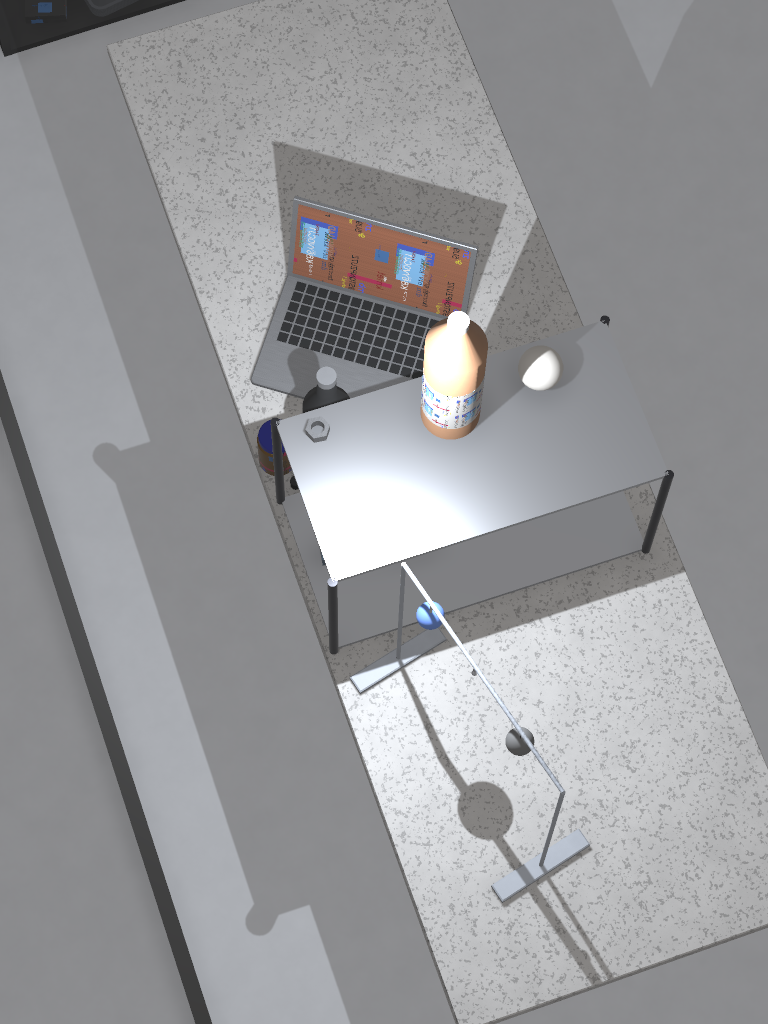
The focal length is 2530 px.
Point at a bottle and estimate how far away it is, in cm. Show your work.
Pixel: (453, 376)
Endpoints: (423, 372), (483, 378)
Size in pixels = sqrt((483 - 423)^2 + (378 - 372)^2) = 60 px
Physical size ≈ 8.6 cm
Depth = focal length * physical size / size in pixels = 2530 * 8.6 / 60 = 362.6 cm
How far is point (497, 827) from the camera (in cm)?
382.1
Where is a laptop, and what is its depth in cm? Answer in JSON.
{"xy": [359, 301], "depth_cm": 412.3}
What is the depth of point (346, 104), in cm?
427.0
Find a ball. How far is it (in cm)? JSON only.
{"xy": [518, 742], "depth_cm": 344.9}
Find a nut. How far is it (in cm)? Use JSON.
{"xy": [317, 422], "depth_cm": 370.3}
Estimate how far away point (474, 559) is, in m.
3.967
